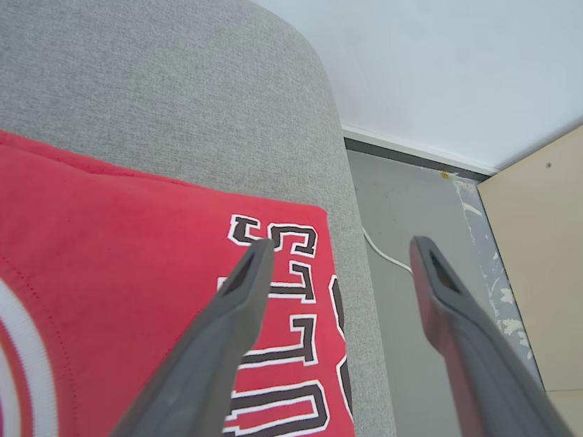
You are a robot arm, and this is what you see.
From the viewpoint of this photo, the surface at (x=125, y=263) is 0.152 m away.
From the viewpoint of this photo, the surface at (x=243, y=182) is 0.233 m away.
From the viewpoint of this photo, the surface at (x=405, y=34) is 0.506 m away.
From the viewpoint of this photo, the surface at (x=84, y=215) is 0.155 m away.
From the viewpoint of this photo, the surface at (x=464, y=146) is 0.724 m away.
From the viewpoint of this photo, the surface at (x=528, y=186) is 0.706 m away.
